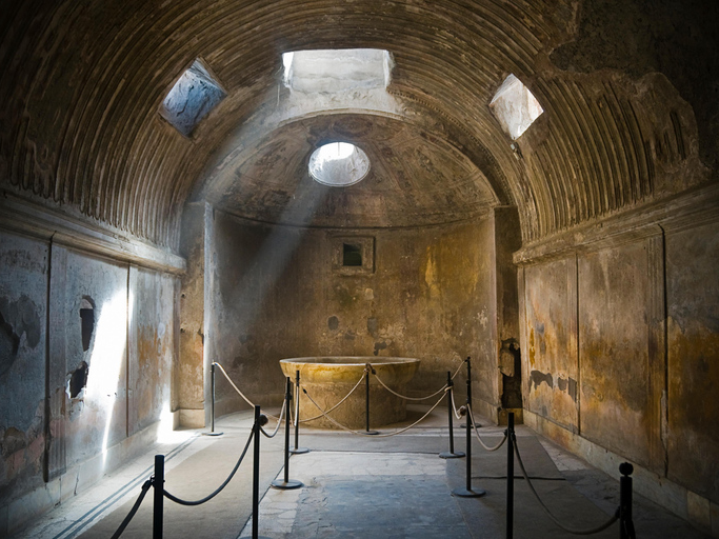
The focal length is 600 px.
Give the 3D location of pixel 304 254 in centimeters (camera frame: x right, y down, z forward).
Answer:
(-137, -38, 1498)

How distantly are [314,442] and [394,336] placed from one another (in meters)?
5.40

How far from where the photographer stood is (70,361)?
7102mm

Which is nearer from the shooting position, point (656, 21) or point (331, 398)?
point (656, 21)

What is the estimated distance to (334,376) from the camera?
11100 millimetres

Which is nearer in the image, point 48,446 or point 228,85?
point 48,446

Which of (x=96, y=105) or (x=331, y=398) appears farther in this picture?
(x=331, y=398)

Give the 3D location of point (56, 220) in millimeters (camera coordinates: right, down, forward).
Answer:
(-3358, -542, 6634)

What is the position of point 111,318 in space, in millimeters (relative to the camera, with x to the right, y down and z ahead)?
(-3450, 680, 8321)

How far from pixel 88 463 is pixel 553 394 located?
23.0 ft

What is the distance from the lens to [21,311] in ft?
19.8

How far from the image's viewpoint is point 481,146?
11.5 metres

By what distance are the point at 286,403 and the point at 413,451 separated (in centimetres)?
278

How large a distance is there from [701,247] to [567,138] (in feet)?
10.2

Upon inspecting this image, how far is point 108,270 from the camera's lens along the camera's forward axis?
27.3 ft

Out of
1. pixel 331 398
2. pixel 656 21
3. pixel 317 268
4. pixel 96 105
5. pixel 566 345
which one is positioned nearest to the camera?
pixel 656 21

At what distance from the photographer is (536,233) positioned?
35.2 ft

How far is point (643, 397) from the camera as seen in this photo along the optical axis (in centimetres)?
703

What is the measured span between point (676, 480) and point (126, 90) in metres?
7.90

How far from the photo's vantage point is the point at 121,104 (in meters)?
7.83

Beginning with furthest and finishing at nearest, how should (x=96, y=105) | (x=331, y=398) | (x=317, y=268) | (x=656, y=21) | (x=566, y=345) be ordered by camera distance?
1. (x=317, y=268)
2. (x=331, y=398)
3. (x=566, y=345)
4. (x=96, y=105)
5. (x=656, y=21)

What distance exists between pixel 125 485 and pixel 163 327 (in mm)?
3579

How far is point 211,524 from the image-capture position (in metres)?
5.85
